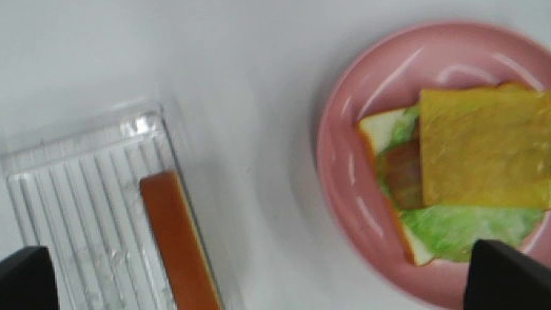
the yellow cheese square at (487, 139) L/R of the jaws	right
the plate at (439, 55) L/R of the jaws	right
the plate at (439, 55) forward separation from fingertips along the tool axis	28.4 centimeters
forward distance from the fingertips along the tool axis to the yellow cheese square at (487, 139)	22.6 centimeters
